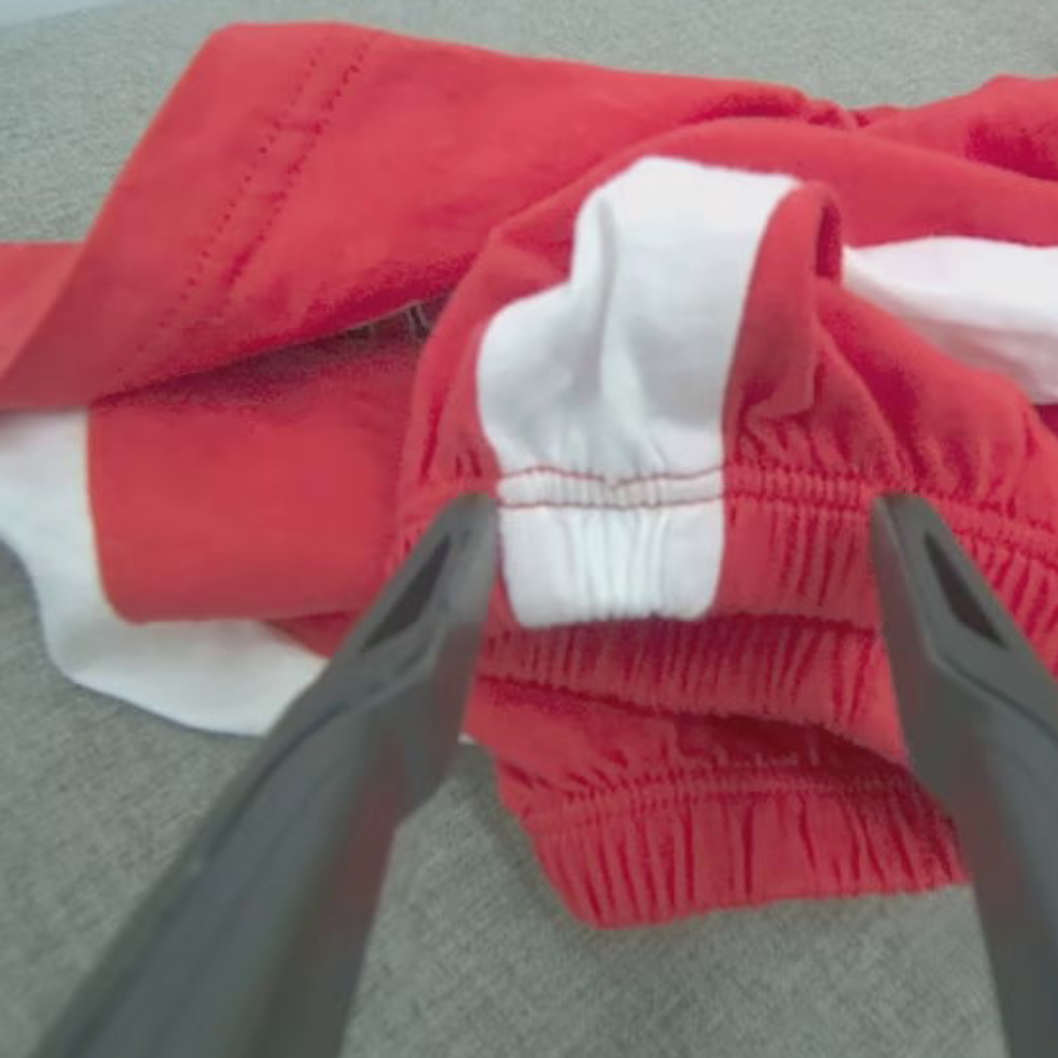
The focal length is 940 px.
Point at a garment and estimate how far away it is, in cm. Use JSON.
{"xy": [661, 304], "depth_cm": 8.8}
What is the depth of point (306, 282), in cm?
12.4
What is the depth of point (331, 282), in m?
0.126
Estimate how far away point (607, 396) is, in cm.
9.1
